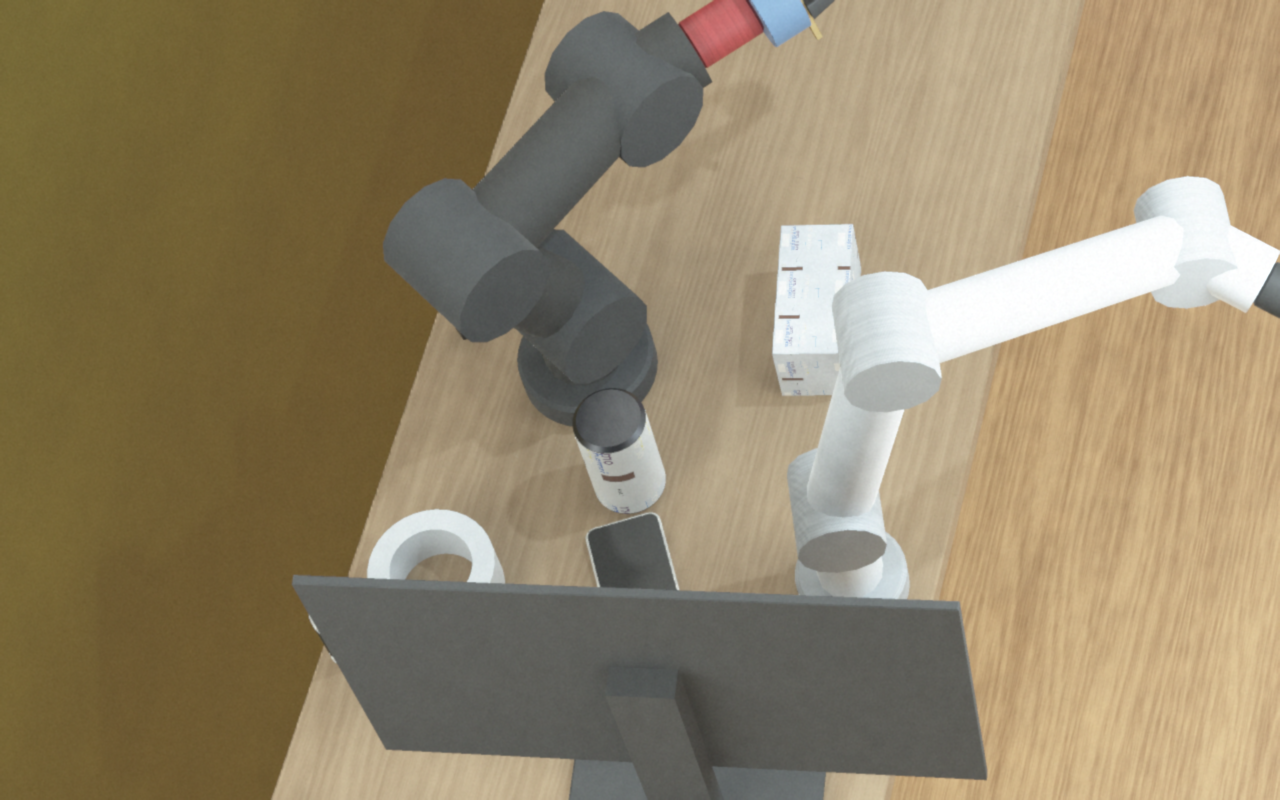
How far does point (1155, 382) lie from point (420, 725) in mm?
1536

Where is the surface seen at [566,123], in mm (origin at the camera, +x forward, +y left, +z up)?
(2720, 64, 240)

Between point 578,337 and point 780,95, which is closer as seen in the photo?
point 578,337

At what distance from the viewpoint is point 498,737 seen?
261.6 centimetres

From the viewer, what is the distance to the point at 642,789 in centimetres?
269.7

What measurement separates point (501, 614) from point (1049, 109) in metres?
0.89

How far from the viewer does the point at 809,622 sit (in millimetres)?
2348

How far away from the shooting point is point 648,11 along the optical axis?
10.270ft

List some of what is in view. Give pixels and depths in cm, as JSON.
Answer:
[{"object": "box", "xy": [809, 303], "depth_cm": 283.8}]

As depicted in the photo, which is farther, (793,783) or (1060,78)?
(1060,78)

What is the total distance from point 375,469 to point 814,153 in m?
1.00

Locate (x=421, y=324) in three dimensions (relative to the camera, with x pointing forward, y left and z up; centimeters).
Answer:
(390.4, 27.2, 9.4)

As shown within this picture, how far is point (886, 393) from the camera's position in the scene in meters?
2.41

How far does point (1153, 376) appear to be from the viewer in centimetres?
388.4

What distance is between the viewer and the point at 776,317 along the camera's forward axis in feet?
9.30

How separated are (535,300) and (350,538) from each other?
3.767ft

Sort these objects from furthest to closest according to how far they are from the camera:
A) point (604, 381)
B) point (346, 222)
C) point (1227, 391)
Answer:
1. point (1227, 391)
2. point (346, 222)
3. point (604, 381)

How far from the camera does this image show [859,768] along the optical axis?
2.58 m
